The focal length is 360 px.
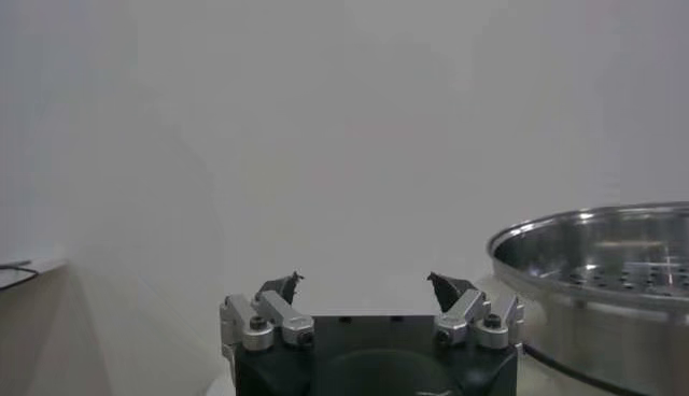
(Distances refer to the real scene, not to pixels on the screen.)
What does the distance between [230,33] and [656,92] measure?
726 mm

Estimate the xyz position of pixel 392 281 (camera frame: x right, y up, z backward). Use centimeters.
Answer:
(8.5, -15.1, -65.6)

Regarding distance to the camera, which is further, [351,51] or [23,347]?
[23,347]

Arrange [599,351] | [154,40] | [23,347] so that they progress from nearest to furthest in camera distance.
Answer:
1. [599,351]
2. [154,40]
3. [23,347]

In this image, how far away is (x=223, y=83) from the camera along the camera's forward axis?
59.5cm

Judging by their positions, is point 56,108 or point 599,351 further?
point 56,108

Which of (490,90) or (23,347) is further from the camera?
(23,347)

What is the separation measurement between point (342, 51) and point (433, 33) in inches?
6.04

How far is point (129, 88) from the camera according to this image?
593mm

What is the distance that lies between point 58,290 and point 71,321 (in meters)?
0.06

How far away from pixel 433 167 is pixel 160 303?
559mm

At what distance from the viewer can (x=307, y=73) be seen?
0.59 m

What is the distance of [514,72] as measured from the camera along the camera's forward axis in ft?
1.97

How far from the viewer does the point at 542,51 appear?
1.946 ft

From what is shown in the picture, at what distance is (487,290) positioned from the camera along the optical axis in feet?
1.12

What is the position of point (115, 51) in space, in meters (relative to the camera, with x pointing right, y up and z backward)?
(-0.384, 0.247, -0.584)

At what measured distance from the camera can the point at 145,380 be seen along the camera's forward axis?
68.2 cm

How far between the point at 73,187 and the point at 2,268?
17.4 centimetres

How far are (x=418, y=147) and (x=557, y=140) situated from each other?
24.6 cm

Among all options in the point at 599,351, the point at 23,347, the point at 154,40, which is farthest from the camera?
the point at 23,347

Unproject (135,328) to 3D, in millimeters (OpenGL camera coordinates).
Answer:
(-399, -244, -662)

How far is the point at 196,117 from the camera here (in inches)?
23.73

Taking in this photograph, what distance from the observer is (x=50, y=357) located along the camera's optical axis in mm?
672
